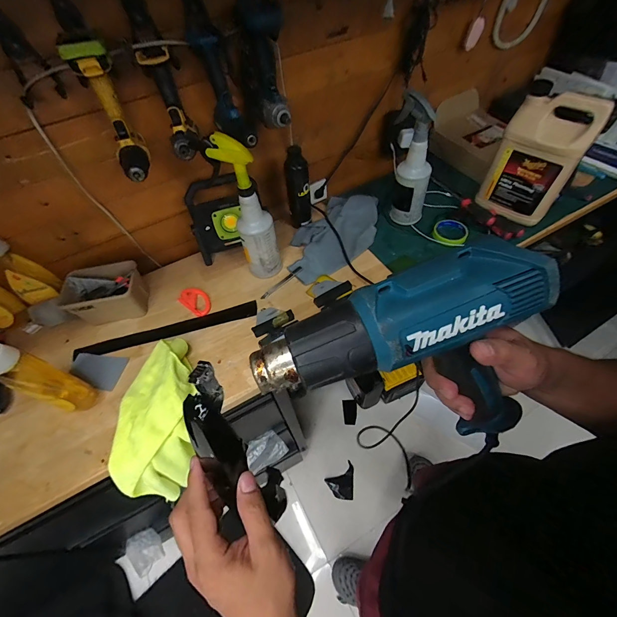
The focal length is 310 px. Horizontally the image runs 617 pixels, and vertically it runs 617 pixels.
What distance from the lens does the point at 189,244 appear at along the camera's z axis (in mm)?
866

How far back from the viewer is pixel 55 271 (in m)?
0.74

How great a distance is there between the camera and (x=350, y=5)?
62.9cm

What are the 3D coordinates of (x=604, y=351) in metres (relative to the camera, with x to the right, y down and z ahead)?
(1.438, 0.207, 1.488)

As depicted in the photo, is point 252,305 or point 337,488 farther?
point 337,488

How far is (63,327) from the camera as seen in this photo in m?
0.74

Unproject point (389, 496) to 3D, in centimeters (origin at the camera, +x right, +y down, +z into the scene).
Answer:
(31.5, 72.8, 118.6)

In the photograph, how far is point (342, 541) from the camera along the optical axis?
3.724 ft

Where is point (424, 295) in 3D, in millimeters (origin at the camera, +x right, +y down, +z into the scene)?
(85, -10, 223)

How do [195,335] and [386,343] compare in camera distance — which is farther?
[195,335]

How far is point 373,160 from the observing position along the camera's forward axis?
3.185 feet

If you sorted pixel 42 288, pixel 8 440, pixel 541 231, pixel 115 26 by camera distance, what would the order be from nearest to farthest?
pixel 115 26
pixel 8 440
pixel 42 288
pixel 541 231

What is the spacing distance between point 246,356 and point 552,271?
548 mm

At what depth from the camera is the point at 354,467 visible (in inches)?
48.67

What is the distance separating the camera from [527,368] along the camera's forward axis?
0.26 m

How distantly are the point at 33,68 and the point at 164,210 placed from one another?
0.31 meters

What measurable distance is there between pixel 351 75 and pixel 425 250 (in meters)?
0.49

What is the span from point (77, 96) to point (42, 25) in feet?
0.32

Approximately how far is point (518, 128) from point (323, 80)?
480mm

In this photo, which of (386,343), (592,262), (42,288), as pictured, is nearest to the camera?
(386,343)

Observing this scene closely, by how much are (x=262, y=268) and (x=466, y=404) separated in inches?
22.22

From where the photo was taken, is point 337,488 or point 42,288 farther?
point 337,488

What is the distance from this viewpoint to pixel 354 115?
882 mm
